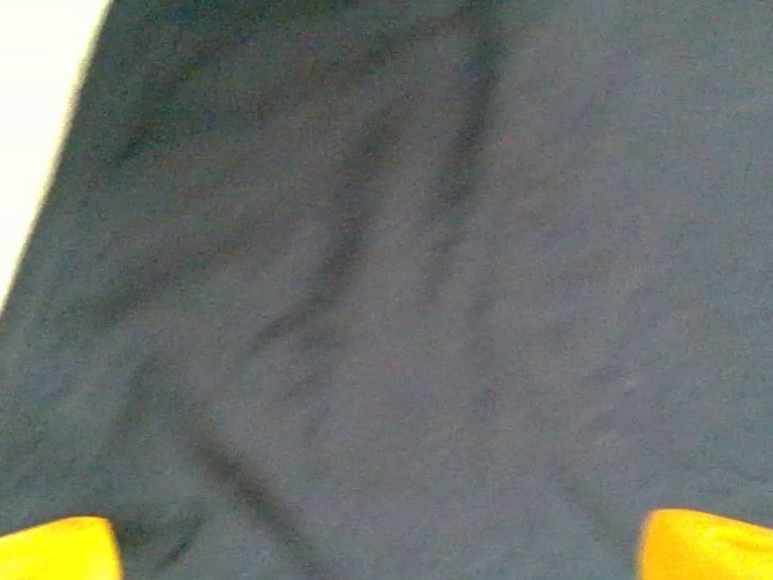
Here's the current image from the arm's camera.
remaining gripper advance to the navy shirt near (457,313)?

13.6 cm

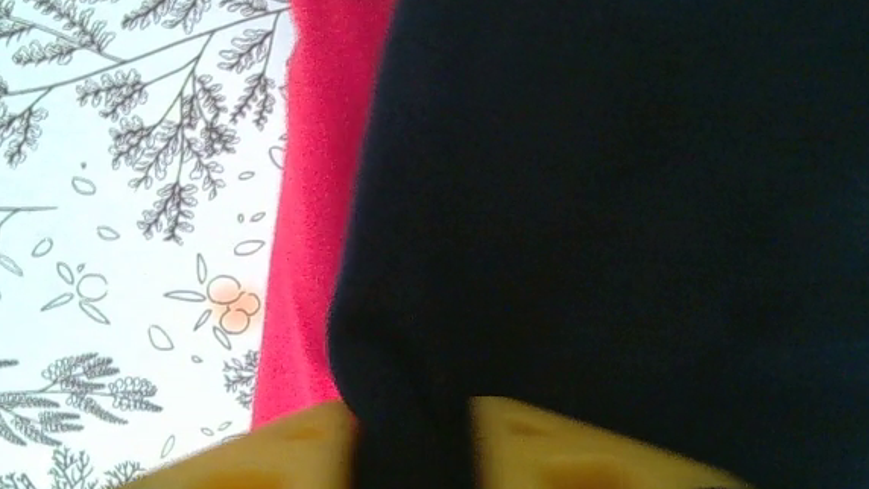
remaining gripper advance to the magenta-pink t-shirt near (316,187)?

4.7 cm

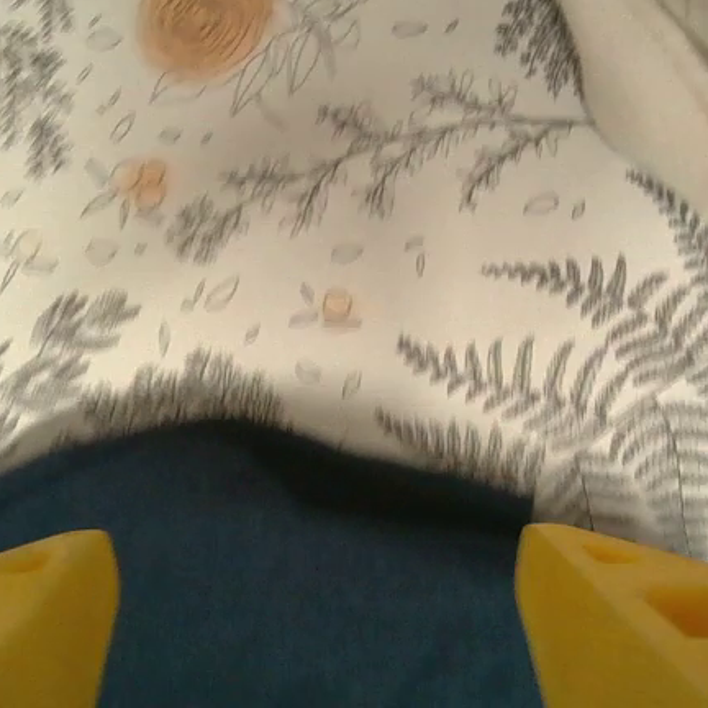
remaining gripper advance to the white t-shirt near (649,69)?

8.7 cm

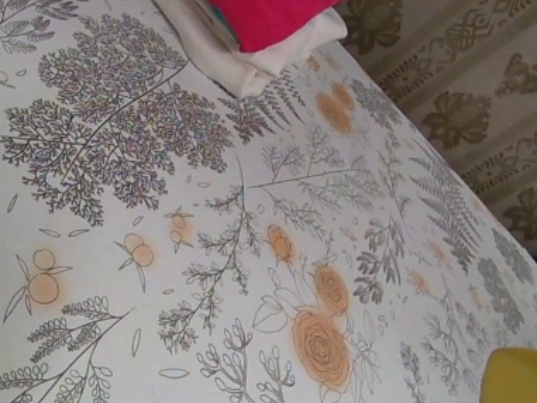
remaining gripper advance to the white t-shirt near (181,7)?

27.6 cm

